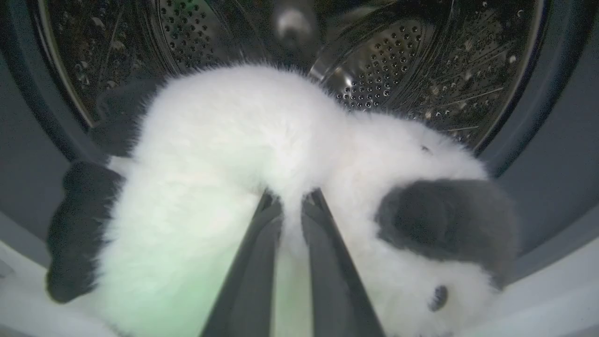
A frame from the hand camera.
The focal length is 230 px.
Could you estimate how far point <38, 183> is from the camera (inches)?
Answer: 5.0
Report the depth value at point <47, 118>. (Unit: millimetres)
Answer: 138
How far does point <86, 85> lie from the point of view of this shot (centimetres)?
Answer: 16.4
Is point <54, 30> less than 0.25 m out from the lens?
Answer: yes
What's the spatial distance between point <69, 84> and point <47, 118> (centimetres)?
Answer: 2.8
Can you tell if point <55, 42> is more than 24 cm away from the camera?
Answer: no
